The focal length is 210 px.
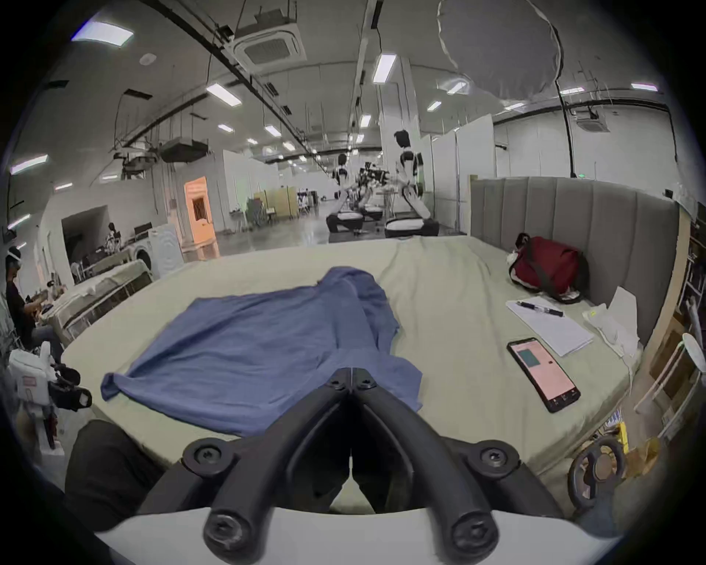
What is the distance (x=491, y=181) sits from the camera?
2.707 ft

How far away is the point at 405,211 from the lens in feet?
16.860

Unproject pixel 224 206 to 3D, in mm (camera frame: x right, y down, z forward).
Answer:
(-4397, -2624, 5958)

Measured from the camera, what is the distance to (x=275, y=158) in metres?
6.785

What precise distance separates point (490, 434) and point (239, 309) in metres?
0.599

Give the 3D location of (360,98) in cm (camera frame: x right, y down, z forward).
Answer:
(24.4, -630.2, 529.5)

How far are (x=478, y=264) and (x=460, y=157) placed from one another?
299.2cm

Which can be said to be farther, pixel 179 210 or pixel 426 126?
pixel 426 126

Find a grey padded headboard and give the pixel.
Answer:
(573, 222)

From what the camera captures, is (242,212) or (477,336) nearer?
(477,336)

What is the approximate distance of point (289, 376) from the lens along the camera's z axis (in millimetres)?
311

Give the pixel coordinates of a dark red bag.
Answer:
[546, 267]

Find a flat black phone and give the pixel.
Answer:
(542, 373)

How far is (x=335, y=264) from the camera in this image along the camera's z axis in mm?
832

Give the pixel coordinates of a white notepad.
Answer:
(549, 326)

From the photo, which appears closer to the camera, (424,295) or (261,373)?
(261,373)

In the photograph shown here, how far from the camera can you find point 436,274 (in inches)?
25.17

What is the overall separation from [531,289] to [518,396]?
41.9 centimetres

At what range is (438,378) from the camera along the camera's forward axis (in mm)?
285

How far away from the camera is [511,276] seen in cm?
54.5

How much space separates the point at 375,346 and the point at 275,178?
26.935ft
